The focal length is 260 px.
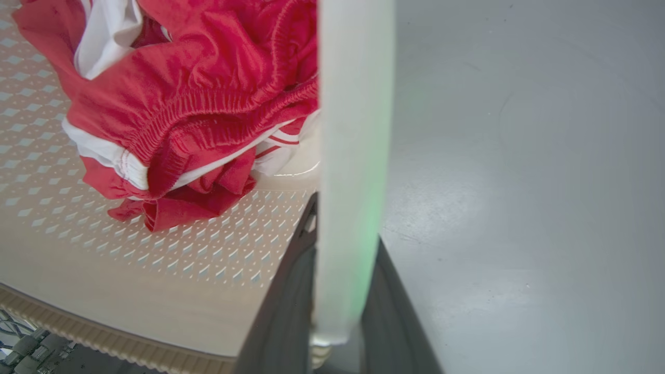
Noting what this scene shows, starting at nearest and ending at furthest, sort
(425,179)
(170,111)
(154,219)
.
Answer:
(170,111) < (154,219) < (425,179)

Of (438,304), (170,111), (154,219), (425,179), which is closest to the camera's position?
(170,111)

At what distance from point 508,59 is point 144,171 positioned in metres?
0.271

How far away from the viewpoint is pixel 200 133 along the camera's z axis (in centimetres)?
16.0

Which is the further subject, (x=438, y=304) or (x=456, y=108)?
(x=438, y=304)

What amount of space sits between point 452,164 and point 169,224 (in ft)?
0.806

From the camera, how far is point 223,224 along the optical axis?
207 mm

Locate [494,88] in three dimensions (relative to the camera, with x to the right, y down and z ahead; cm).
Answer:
(13.0, -7.5, 19.9)

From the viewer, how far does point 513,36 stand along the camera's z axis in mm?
182

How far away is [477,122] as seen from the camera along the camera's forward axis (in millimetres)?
214

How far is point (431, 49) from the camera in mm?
196

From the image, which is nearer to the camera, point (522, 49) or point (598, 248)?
point (522, 49)

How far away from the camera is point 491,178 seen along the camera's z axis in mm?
230

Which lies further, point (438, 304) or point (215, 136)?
point (438, 304)

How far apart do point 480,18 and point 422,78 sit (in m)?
0.055

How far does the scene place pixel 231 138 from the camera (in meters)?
0.167

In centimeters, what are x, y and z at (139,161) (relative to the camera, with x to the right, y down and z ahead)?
(-12.1, -1.4, 16.0)

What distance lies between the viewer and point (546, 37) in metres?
0.177

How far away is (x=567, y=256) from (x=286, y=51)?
0.312 m

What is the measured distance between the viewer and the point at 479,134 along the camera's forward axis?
0.217m

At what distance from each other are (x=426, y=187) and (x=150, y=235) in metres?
0.243

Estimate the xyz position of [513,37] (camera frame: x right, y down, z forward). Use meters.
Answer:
(0.135, -0.107, 0.182)

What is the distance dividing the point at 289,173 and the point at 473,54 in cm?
17.4
